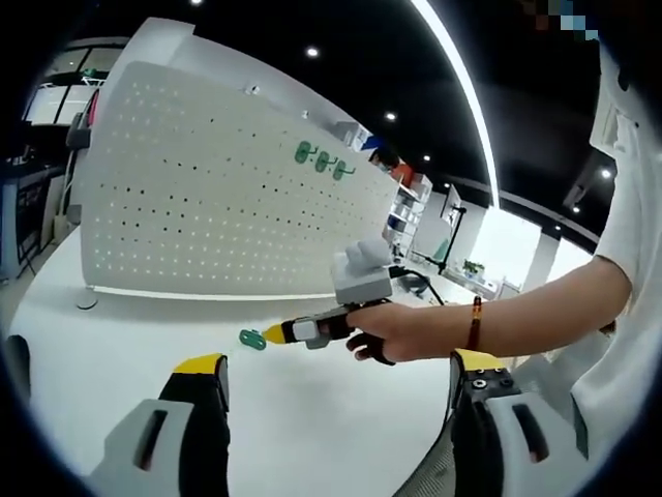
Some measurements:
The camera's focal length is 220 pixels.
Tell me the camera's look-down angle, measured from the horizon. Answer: 11°
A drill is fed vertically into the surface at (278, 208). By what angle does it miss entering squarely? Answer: 90°
